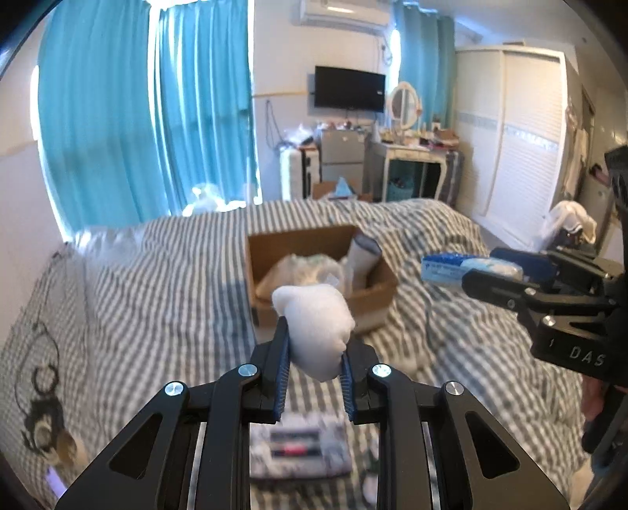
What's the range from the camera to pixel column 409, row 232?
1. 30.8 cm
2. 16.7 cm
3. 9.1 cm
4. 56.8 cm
4. 56.8 cm
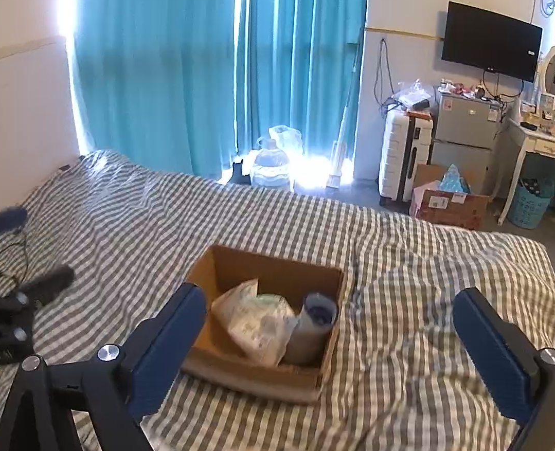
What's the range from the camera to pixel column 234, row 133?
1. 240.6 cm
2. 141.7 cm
1. 240.6 cm
